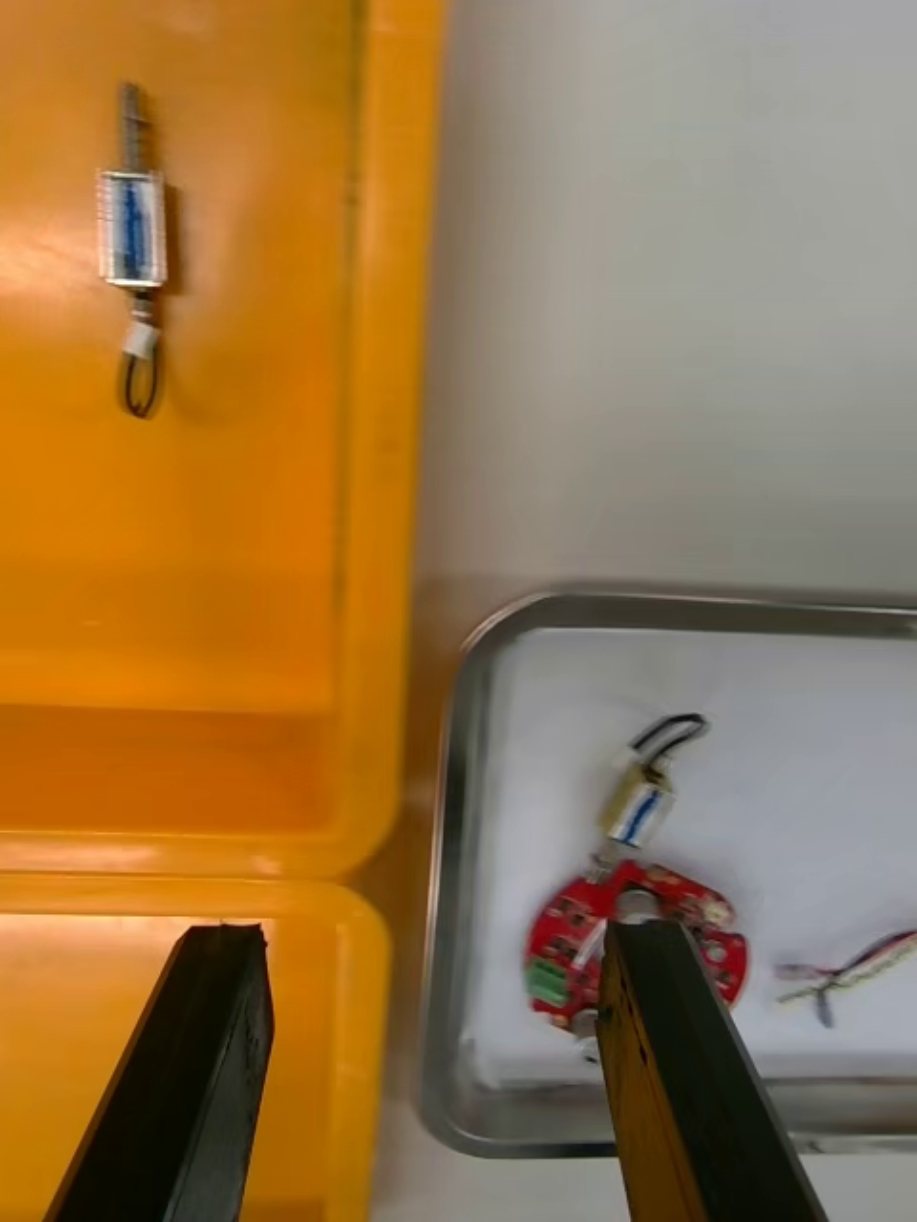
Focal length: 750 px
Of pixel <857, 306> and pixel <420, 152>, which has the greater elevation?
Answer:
It's pixel <420, 152>.
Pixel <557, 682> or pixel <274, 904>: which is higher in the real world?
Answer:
Pixel <274, 904> is higher.
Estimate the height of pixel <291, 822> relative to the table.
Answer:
Its height is 6 cm.
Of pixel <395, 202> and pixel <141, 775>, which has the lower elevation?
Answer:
It's pixel <141, 775>.
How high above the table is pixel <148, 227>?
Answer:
Its height is 2 cm.
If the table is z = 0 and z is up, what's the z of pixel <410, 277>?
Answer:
It's 7 cm up.
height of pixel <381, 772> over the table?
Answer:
It's 7 cm up.
